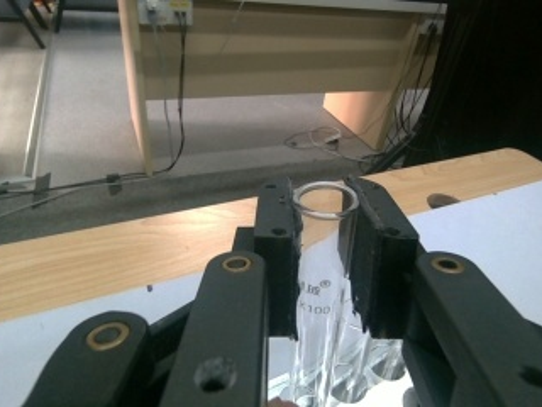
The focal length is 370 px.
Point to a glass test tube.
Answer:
(326, 223)

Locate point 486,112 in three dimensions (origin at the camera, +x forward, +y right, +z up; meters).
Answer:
(1.296, 0.778, 0.327)

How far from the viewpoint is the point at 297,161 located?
1774 millimetres

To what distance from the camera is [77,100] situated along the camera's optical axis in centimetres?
212.3

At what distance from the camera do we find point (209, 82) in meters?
1.423

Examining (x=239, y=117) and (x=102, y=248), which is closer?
(x=102, y=248)

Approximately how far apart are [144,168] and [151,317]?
1.430 metres

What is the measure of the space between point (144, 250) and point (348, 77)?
1.521m

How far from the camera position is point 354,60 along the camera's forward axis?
5.263 ft

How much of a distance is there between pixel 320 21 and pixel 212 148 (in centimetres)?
75.1

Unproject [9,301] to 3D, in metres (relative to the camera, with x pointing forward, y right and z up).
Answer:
(0.279, -0.197, -0.073)

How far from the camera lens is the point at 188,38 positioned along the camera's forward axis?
1294 mm

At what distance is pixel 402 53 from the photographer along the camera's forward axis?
1.652 meters

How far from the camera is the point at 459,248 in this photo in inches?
13.68

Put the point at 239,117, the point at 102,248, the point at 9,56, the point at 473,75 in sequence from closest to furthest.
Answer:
1. the point at 102,248
2. the point at 473,75
3. the point at 239,117
4. the point at 9,56

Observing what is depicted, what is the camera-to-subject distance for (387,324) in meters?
0.085

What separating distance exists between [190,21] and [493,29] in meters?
1.025

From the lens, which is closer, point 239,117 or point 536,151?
point 536,151
